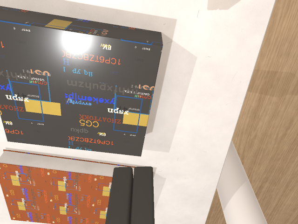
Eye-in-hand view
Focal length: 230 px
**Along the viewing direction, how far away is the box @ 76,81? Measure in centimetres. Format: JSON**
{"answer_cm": 24.2}

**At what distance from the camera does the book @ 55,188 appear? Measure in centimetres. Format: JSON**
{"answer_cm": 37.4}

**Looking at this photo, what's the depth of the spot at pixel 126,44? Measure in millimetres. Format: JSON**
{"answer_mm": 218}

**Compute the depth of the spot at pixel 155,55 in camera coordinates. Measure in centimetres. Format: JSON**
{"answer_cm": 22.4}

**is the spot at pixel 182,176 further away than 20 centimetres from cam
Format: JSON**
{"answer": true}

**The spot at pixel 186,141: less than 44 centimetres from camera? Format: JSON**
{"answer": true}

